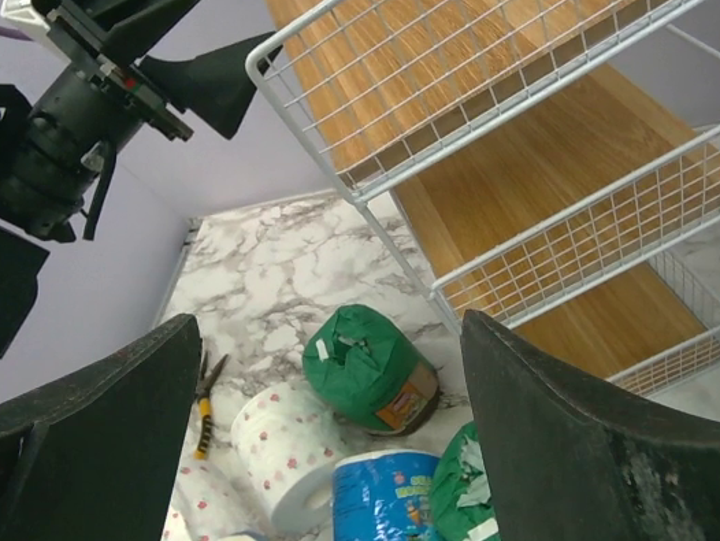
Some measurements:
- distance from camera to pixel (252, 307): 0.82 m
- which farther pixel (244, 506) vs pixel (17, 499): pixel (244, 506)
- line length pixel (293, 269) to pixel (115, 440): 0.73 m
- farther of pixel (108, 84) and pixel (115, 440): pixel (108, 84)
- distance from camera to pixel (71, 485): 0.08 m
